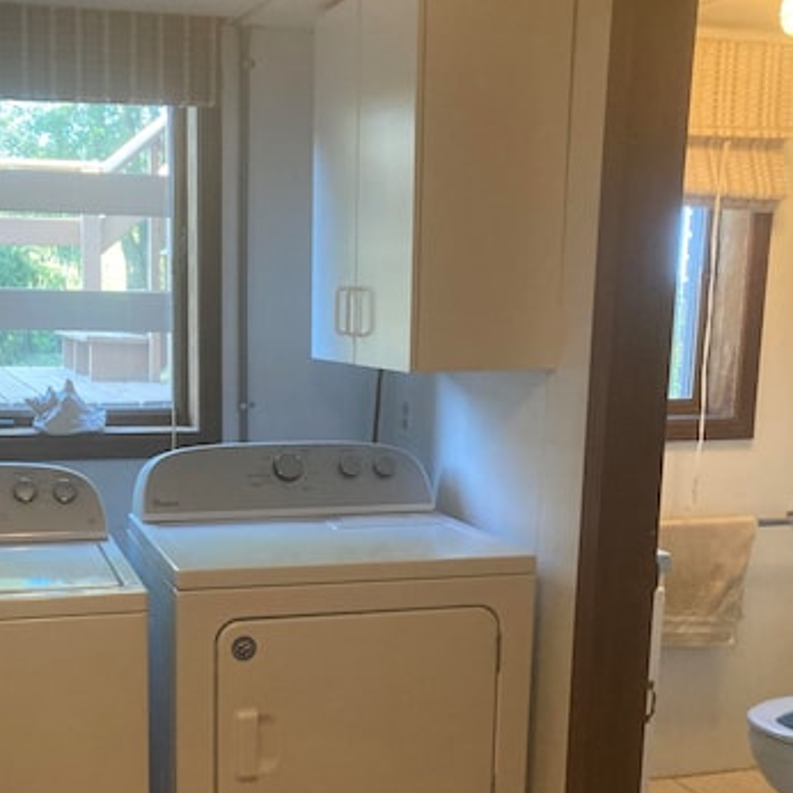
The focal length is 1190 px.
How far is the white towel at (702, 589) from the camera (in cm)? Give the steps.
Edges: (707, 516), (707, 647)
True size ≈ 37.8 cm
Size in the image = 647 - 516 = 131 px
Distance = focal length · true size / size in the image = 1190 · 37.8 / 131 = 343.4 cm
